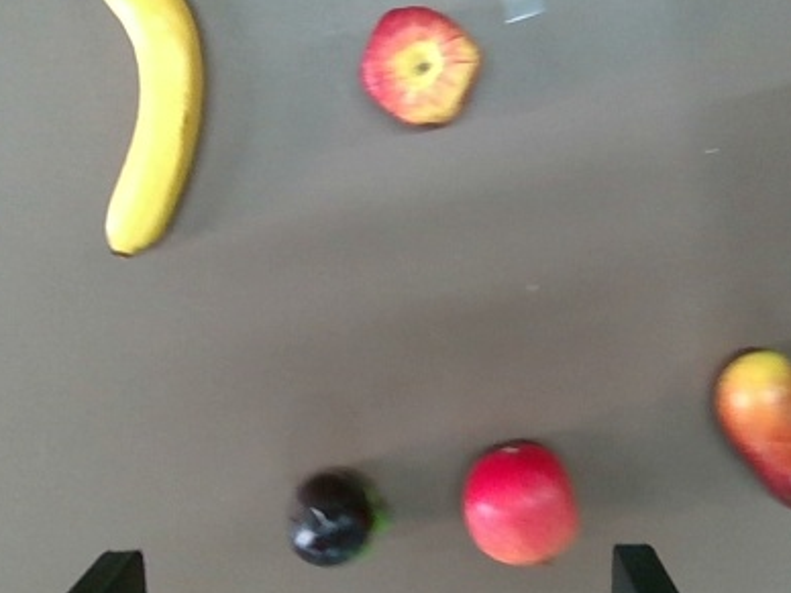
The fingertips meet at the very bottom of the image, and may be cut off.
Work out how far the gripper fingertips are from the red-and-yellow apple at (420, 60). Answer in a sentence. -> The distance separating the red-and-yellow apple at (420, 60) from the fingertips is 33.3cm.
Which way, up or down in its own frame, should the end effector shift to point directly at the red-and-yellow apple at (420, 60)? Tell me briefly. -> The gripper should go up.
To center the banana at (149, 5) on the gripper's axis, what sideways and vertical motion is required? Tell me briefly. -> Move 16.1cm left and 19.2cm up.
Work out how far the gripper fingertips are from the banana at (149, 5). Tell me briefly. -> The distance separating the banana from the fingertips is 41.0cm.
